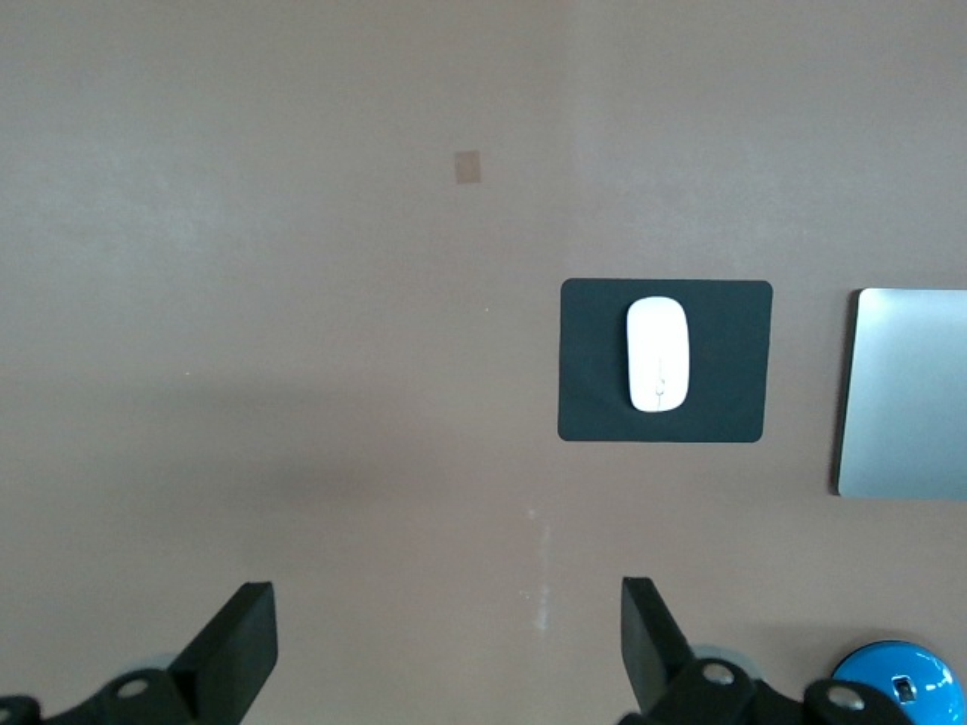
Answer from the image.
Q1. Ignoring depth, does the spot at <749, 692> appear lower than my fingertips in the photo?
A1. yes

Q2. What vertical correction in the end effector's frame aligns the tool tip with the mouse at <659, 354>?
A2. up: 0.041 meters

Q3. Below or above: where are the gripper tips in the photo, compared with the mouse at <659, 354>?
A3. below

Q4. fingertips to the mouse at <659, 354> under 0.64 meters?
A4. yes

